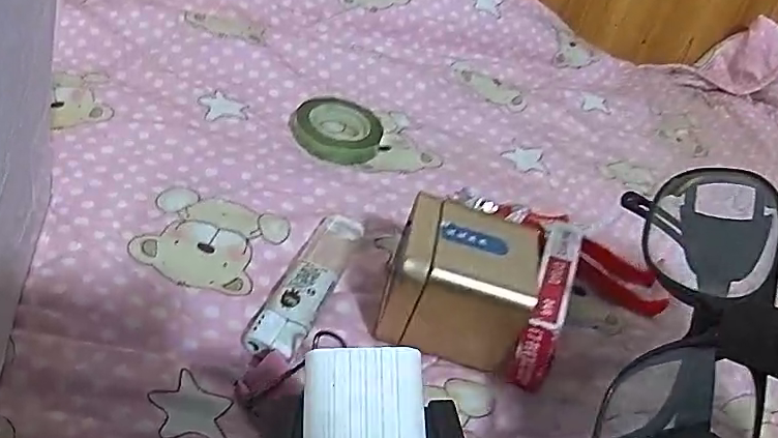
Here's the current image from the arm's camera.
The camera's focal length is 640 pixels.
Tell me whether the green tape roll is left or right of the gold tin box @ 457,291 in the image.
left

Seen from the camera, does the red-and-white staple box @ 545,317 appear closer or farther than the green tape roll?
closer

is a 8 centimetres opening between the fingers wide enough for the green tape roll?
yes

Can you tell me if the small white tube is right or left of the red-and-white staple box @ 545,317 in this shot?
left

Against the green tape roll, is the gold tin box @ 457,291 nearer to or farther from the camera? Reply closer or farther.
closer

